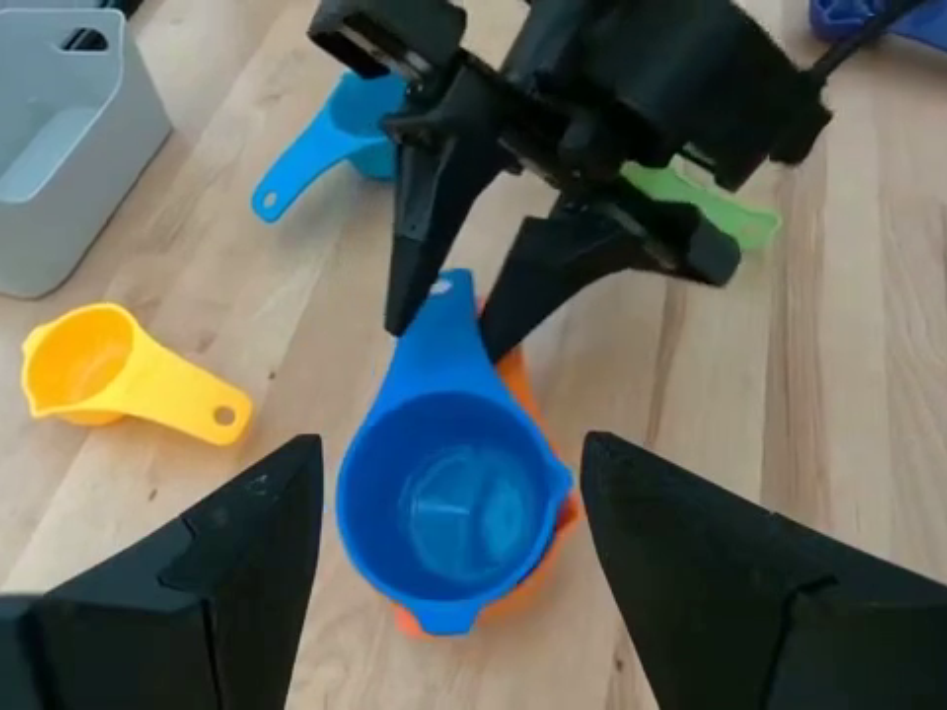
The blue measuring cup seen at (454, 480): how far above or below the gripper axis, as the wrist camera sees it? Use a full sentence. In the gripper's frame, the blue measuring cup seen at (454, 480)'s up/down displacement from the approach line is 3.0 inches down.
What forward distance along the tool axis separates the fingertips from the blue measuring cup seen at (454, 480)? Use a full sentence. Along where the gripper points, the separation between its tips and the blue measuring cup seen at (454, 480) is 5.0 inches.
